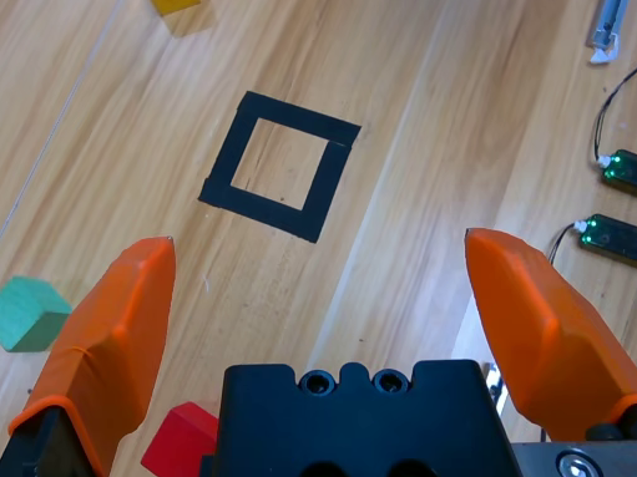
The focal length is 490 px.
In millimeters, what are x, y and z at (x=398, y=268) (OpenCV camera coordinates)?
(58, 22, 367)

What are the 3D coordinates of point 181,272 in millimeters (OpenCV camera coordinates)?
(-108, 26, 382)

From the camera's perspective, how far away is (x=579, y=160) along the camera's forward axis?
14.61 inches

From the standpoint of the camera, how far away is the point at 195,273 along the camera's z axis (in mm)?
381

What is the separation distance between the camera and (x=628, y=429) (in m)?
0.083

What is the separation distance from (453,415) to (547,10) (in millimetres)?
421

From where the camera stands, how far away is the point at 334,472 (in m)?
0.068

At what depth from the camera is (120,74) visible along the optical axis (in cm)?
42.3

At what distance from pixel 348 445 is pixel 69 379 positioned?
0.160ft

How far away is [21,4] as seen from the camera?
44.9 centimetres

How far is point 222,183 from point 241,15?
157 mm

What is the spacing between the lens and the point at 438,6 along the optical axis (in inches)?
16.08

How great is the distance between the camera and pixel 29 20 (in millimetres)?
444

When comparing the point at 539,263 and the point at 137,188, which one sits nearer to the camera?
the point at 539,263

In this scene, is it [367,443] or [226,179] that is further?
[226,179]

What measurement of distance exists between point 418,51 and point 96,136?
282 mm
